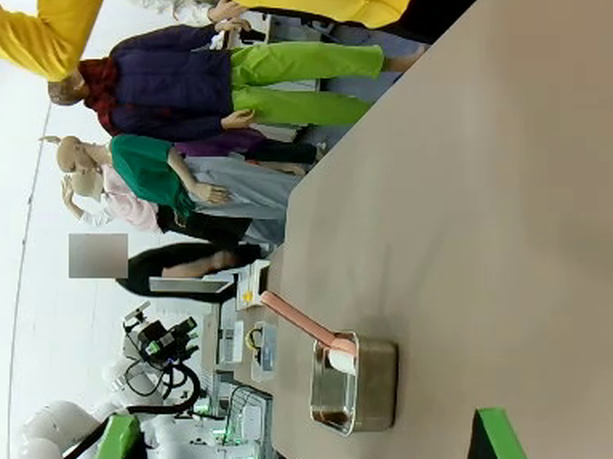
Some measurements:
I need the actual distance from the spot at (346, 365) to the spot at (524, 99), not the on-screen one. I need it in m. 0.400
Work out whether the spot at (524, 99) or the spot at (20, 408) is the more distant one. spot at (20, 408)
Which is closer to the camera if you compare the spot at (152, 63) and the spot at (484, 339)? spot at (484, 339)
